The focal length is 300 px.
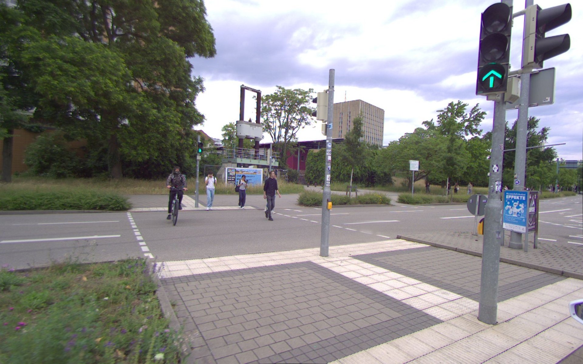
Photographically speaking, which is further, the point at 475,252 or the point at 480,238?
the point at 475,252

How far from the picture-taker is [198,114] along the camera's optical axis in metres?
24.0

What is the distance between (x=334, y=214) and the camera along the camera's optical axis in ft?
45.9

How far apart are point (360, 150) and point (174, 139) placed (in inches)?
546

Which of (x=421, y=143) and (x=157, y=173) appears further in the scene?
(x=421, y=143)

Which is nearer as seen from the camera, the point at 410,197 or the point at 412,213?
the point at 412,213

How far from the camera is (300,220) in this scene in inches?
443

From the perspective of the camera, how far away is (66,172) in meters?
26.1

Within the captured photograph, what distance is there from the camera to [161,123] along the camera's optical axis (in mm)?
19782

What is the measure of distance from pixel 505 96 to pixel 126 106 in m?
20.2

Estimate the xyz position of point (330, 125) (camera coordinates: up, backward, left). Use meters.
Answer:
(1.11, -5.83, -0.72)

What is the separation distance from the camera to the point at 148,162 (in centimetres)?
2773

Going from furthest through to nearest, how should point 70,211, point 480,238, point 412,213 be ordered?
point 412,213 → point 70,211 → point 480,238

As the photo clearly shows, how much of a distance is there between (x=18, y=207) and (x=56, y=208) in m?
1.20

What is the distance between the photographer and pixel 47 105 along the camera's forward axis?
48.1 ft

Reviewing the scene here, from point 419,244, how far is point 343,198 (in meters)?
12.1

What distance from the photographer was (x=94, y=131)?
17.0 m

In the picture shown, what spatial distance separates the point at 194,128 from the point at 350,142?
13.8m

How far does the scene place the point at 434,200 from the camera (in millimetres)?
25614

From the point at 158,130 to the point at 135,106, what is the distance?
2.03 metres

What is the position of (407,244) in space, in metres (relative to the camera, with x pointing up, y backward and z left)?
(-1.40, -7.21, -2.74)

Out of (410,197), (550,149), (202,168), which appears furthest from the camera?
(550,149)

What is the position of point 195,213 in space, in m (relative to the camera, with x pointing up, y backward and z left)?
(-1.20, -12.80, 4.20)
